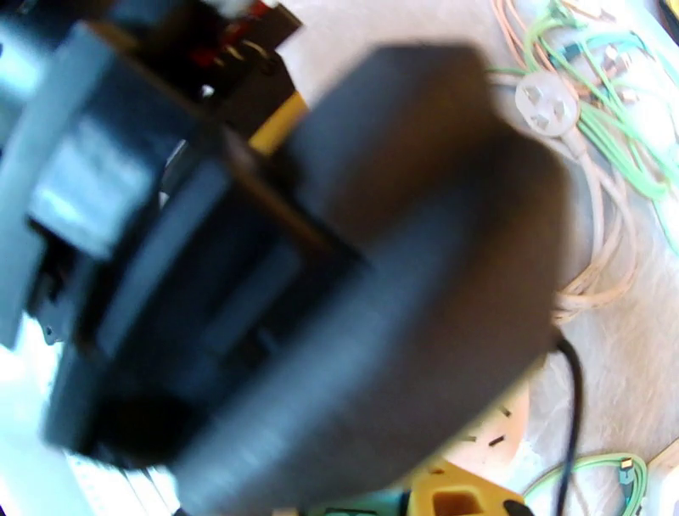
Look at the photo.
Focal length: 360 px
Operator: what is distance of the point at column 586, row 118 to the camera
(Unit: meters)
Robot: 0.158 m.
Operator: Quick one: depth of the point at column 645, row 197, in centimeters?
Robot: I'd estimate 15.6 cm.
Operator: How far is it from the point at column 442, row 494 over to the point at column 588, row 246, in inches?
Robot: About 6.3 in apart.
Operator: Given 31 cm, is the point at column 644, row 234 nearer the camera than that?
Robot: yes
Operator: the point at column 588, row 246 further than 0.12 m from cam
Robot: yes
